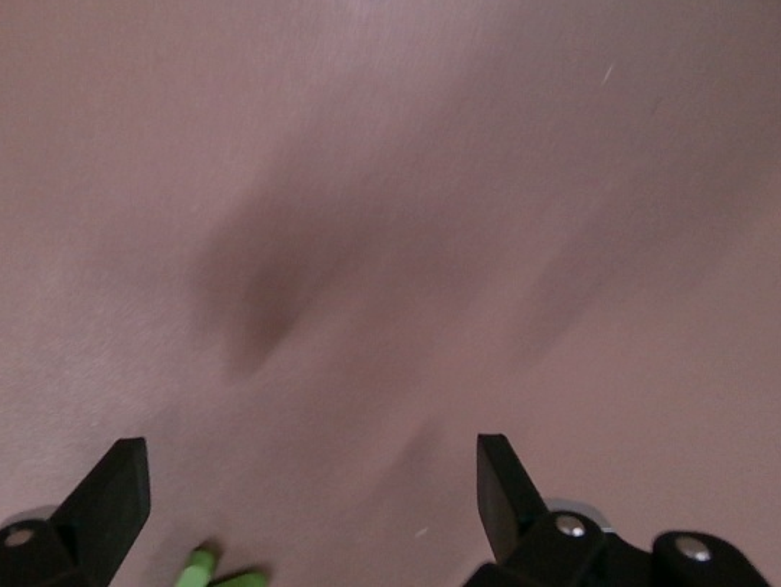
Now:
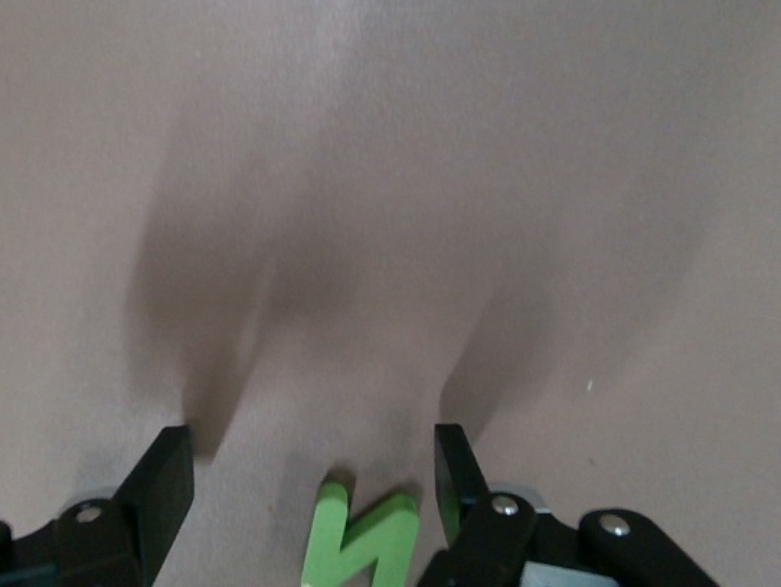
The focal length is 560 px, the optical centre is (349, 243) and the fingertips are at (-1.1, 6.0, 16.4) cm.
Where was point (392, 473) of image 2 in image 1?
[253, 555]
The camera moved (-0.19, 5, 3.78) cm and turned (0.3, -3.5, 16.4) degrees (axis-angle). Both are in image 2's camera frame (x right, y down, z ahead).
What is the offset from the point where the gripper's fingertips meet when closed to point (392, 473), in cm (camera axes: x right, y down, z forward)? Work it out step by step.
In image 1: (253, 555)
Lens distortion: small
Without the rotation = (253, 555) rotated by (-0.3, 3.5, -16.4) degrees = (379, 567)
Parallax in y = 567 - 473 = 94 px
Pixels from centre = 567 - 243 = 324 px
Depth = (focal length * move down - pixels from centre * move ahead) / parallax = (560 * 5 - 324 * 3.78) / 94 = (2800 - 1224.72) / 94 = 1575.28 / 94 = 16.8 cm
Right of the camera = (x - centre x) * depth / focal length = (392 - 349) * 16.8 / 560 = 1.3 cm
Down from the camera = (y - centre y) * depth / focal length = (473 - 243) * 16.8 / 560 = 6.9 cm
Offset = (right, down, depth) - fingertips = (1.3, 6.9, 16.8) - (-1.1, 6.0, 16.4) = (2.4, 0.9, 0.4) cm
If I closed now, would that point be between the fingertips? maybe
